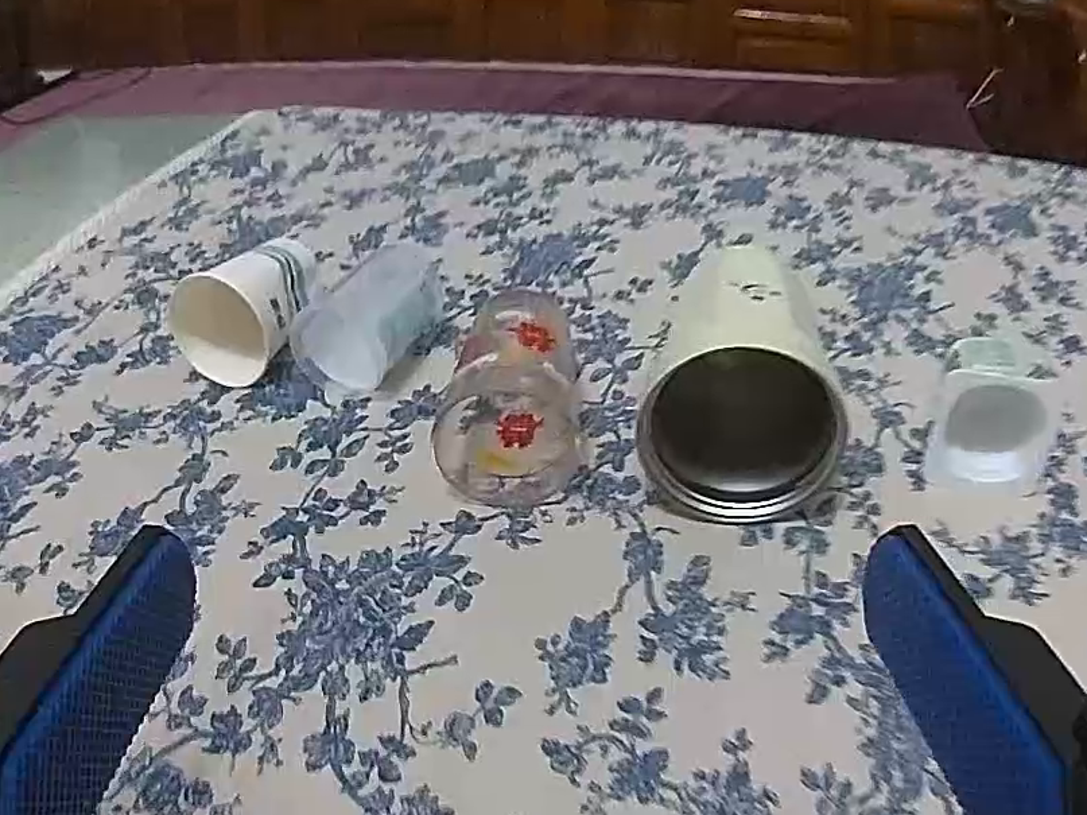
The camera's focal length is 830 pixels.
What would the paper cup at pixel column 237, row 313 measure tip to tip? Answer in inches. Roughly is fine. 4 inches.
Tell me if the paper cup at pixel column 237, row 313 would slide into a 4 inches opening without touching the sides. Yep.
